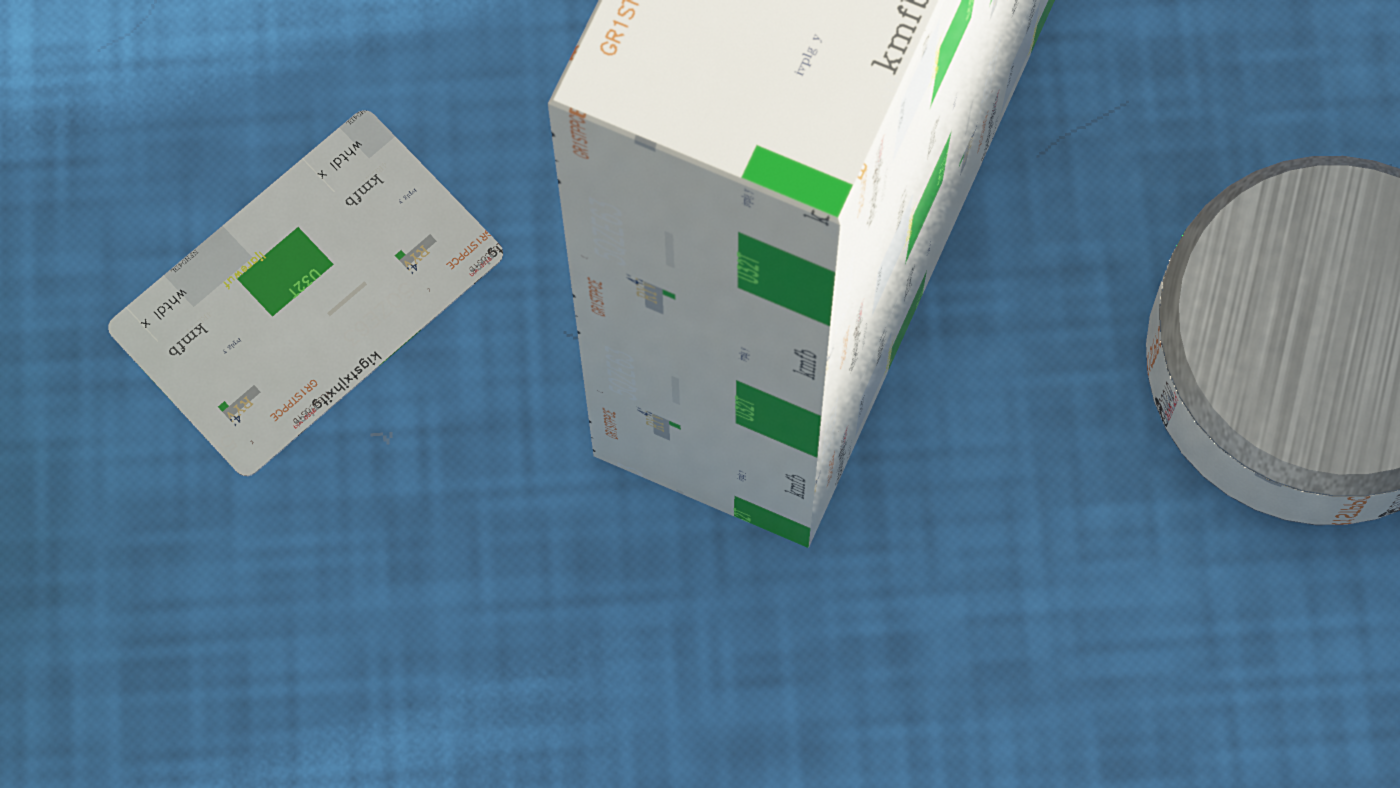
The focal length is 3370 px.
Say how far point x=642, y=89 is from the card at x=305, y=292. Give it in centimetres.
24.8
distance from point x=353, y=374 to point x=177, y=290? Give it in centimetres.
4.9
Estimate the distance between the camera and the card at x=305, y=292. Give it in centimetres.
83.4
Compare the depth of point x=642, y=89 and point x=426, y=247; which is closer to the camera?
point x=642, y=89
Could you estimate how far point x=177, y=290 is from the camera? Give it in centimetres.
83.4
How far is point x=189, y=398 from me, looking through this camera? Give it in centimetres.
82.6
